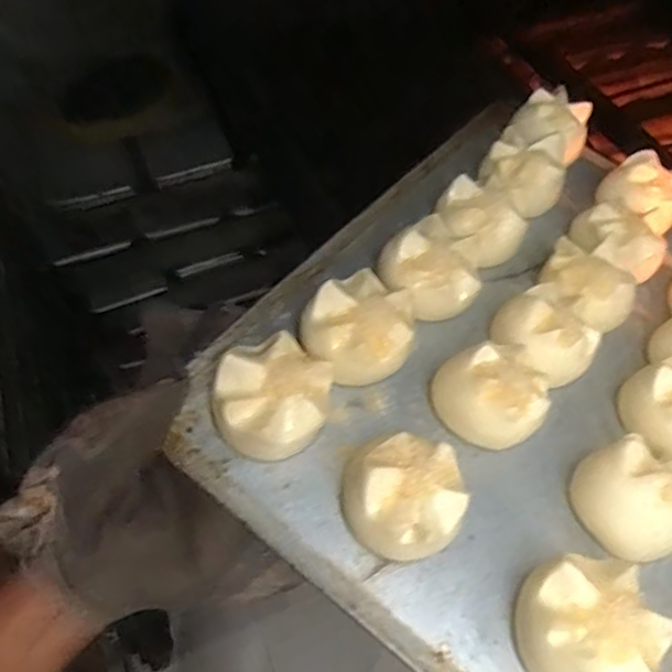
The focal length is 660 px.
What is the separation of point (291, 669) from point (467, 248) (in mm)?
1086

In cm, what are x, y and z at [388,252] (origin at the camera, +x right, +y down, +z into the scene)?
(3.4, -5.5, 43.2)

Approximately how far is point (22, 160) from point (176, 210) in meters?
0.421

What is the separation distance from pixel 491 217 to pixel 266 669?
3.640 ft

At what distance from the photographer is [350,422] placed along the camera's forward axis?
39.1cm

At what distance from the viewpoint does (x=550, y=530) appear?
373mm

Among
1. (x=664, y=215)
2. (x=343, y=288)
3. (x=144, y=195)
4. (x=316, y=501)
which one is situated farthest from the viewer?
(x=144, y=195)

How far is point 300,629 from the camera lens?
1281mm

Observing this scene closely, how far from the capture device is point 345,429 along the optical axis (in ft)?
1.278

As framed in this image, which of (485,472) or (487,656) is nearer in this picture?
(487,656)

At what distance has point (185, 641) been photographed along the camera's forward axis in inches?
50.21

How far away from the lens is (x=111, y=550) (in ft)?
1.146

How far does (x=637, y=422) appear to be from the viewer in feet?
1.314

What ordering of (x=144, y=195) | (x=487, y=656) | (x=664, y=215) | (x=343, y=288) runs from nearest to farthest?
(x=487, y=656) → (x=343, y=288) → (x=664, y=215) → (x=144, y=195)

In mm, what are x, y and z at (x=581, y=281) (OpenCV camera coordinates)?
(165, -37, 440)

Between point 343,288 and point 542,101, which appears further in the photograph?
point 542,101

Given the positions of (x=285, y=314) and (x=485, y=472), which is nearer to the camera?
(x=485, y=472)

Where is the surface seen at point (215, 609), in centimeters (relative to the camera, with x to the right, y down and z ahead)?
(-23.6, 53.5, 128.1)

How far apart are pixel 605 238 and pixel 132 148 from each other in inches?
31.29

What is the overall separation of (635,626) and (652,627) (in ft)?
0.039

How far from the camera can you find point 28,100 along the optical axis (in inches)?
43.92

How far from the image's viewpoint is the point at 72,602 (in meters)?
0.361

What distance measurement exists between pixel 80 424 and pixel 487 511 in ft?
0.750
